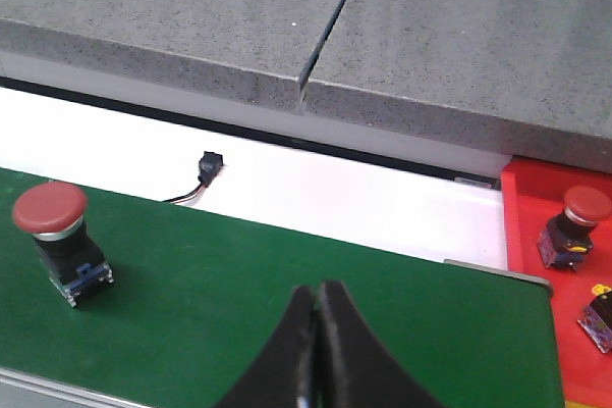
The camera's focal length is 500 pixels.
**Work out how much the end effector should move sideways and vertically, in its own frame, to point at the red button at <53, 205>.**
It's 0.150 meters left and 0.038 meters down in the gripper's frame.

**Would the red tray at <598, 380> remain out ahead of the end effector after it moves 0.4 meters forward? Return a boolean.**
false

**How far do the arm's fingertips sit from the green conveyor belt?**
0.233 meters, roughly.

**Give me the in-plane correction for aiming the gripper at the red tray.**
Translate 0.211 meters right and 0.201 meters down.

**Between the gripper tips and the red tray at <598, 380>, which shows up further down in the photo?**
In the photo, the red tray at <598, 380> appears further down.

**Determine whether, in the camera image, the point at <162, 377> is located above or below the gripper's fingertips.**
In the camera image, the point at <162, 377> is below the gripper's fingertips.

